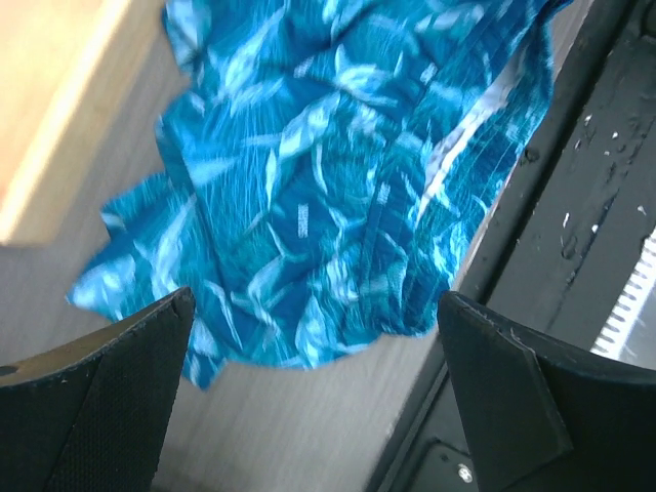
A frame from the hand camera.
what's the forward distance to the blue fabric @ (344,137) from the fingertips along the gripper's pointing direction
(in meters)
Roughly 0.192 m
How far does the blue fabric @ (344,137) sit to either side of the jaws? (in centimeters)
Right 1.8 cm
